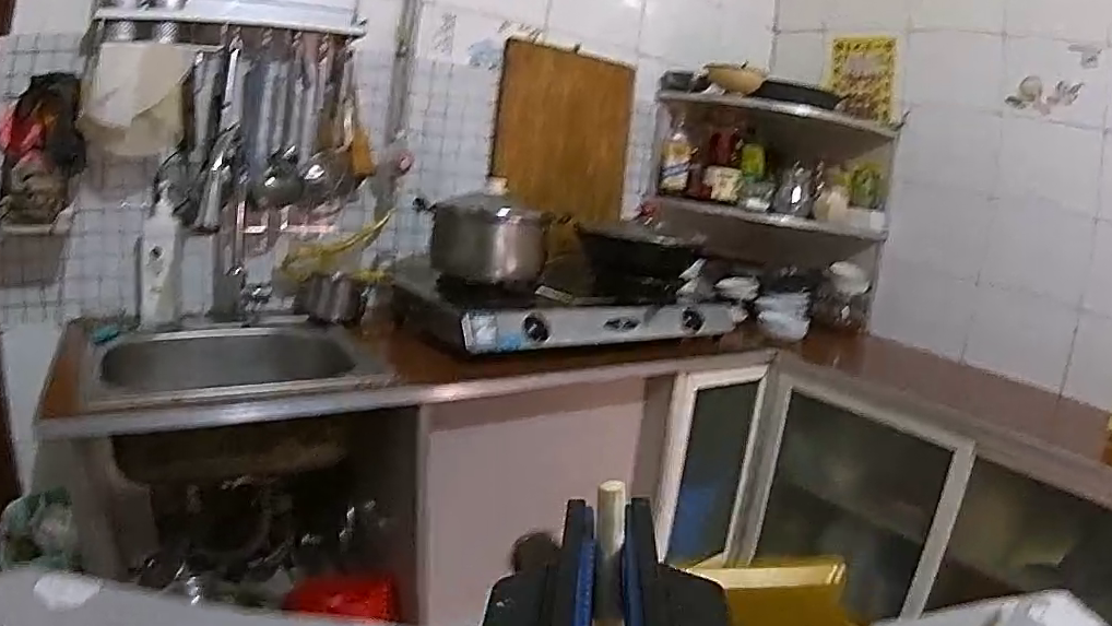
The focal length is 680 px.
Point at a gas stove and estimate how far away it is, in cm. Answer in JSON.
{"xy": [566, 313], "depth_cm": 128.1}
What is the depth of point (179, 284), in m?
1.194
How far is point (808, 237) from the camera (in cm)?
208.3
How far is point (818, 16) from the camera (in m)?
2.019
